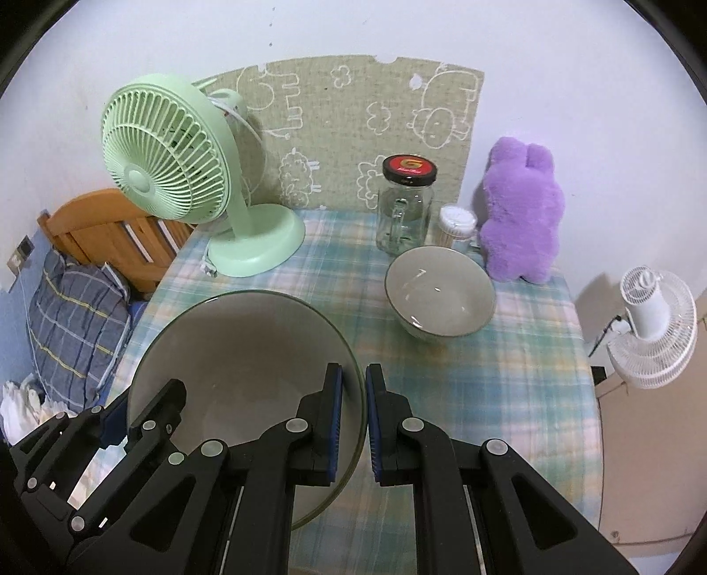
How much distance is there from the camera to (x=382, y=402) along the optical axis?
0.089m

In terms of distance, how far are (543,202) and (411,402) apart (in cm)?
32.1

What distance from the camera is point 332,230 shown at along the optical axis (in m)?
0.445

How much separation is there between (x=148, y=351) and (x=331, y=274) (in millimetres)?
291

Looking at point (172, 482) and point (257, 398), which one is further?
point (257, 398)

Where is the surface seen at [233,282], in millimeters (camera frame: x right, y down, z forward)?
(-181, -32, 387)

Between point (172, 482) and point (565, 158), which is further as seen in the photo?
point (565, 158)

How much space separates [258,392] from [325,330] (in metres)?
0.067

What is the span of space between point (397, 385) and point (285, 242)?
0.877 ft

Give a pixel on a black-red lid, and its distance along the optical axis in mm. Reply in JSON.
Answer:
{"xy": [409, 170], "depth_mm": 301}

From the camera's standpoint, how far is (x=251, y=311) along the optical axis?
0.472 feet

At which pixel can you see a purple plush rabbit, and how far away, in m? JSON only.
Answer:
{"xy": [522, 217], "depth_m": 0.311}

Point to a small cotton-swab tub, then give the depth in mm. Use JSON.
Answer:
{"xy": [458, 226], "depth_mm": 346}

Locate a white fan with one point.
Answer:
(654, 327)

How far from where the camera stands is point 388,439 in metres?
0.073

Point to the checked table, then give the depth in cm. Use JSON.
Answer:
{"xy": [486, 389], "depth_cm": 28.1}

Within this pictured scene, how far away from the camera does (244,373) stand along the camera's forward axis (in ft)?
0.508

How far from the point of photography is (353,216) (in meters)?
0.464

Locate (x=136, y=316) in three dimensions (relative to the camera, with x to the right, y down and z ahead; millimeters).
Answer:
(-724, 46, 705)

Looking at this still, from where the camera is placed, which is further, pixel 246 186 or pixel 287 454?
pixel 246 186

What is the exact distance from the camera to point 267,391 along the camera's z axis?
0.508ft

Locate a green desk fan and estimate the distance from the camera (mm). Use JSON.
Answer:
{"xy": [177, 177], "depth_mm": 204}

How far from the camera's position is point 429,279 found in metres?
0.325
